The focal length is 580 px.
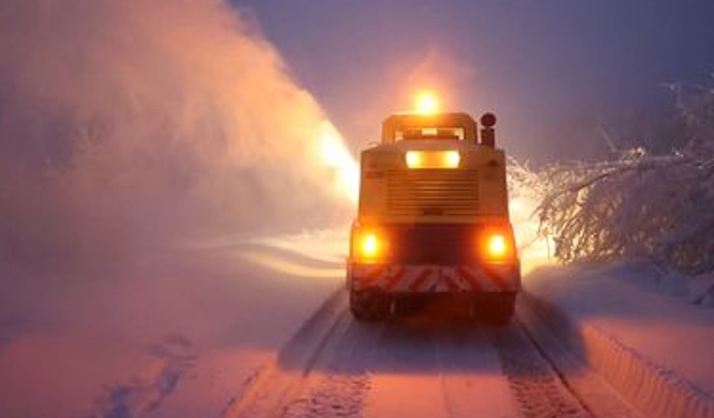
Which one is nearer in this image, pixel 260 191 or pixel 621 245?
pixel 621 245

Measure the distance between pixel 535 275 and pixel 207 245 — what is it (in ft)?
39.7

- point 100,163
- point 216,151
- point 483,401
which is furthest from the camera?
point 216,151

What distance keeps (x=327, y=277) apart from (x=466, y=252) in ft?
20.4

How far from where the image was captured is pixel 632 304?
28.9ft

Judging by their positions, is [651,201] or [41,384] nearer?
[41,384]

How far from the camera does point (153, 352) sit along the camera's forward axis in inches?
288

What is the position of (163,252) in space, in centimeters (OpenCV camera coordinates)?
(-520, 116, 1646)

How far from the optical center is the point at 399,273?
8.43 m

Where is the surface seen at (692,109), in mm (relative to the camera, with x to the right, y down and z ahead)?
(7532, -2227, 12372)

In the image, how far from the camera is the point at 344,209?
40232 mm

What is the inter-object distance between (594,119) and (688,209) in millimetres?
61217

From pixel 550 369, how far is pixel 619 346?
0.82 meters

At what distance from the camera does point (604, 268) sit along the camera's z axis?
472 inches

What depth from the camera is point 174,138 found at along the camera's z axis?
30999mm

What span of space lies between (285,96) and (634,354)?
23911 mm

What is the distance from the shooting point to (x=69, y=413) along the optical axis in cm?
526

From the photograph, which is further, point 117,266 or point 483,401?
point 117,266

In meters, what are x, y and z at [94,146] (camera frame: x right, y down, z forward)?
(-10.55, -2.61, 24.59)

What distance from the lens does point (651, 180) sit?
11535 mm

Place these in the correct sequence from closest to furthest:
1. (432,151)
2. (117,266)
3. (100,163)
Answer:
(432,151), (117,266), (100,163)

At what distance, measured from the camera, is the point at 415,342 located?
8.15 meters

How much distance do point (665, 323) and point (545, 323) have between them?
2.02m
